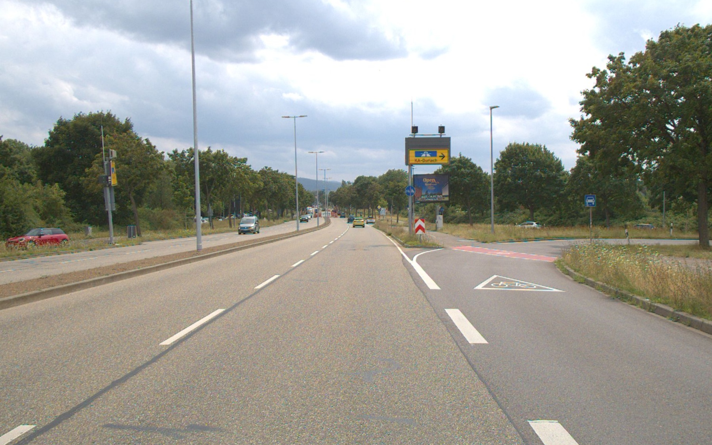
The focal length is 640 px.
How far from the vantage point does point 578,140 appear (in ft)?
140

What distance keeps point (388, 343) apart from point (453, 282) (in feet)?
24.9

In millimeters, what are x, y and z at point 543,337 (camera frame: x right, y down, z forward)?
(2442, 1419, 8264)

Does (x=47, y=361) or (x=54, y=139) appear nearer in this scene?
(x=47, y=361)

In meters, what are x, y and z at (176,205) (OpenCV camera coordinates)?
(-22.37, -1.98, 80.03)

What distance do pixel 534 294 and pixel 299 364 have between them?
7.79 metres

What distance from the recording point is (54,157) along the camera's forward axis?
6457 cm

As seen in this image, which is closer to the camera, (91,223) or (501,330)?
(501,330)

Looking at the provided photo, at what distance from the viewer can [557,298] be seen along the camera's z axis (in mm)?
12380

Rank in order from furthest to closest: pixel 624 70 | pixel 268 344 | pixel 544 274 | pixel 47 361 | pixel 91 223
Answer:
pixel 91 223, pixel 624 70, pixel 544 274, pixel 268 344, pixel 47 361

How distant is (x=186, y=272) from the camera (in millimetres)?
17485

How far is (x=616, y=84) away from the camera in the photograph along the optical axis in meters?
35.8

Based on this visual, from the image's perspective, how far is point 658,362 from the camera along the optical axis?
6.77 meters

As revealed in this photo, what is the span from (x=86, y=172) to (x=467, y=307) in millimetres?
60813

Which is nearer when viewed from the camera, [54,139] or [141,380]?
[141,380]

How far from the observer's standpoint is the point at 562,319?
9.73 m

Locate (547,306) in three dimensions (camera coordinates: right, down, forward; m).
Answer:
(3.36, 1.40, 11.19)

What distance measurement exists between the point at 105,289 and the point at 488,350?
902cm

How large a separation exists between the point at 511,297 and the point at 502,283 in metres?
2.63

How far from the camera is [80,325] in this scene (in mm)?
9007

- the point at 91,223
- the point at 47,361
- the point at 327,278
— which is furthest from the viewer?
the point at 91,223

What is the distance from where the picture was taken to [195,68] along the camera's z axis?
24839 mm

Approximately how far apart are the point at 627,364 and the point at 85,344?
20.1 ft
